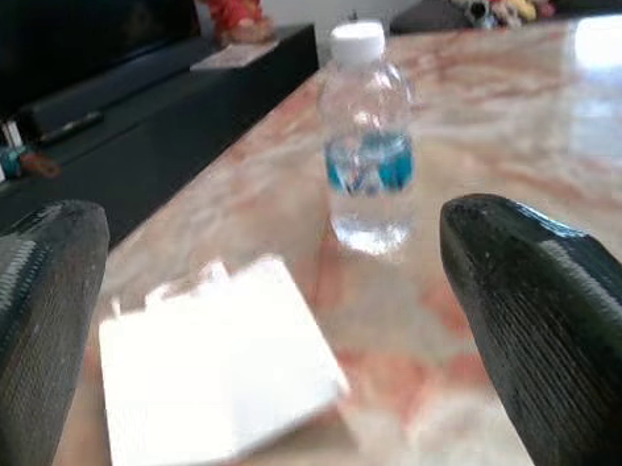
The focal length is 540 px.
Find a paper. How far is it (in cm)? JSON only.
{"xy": [212, 374], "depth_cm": 26.1}
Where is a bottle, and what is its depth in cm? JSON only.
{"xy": [365, 99], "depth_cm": 31.6}
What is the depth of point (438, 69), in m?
0.699
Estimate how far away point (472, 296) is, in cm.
9.0
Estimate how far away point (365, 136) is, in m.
0.321
